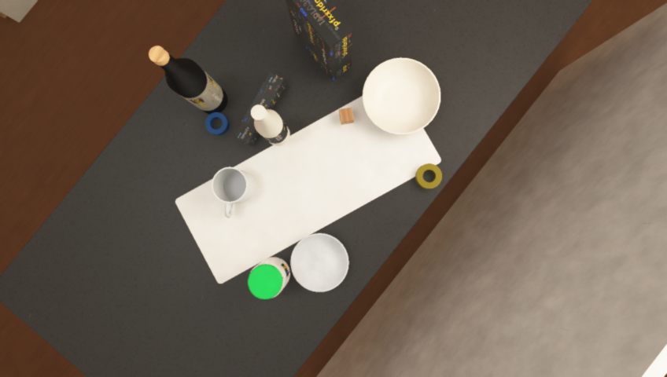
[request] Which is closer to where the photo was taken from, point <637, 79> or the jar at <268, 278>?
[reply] jar at <268, 278>
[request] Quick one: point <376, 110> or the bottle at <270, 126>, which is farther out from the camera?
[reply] point <376, 110>
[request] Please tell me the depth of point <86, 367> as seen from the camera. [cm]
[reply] 97.6
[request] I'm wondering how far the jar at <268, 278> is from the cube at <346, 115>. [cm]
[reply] 42.9
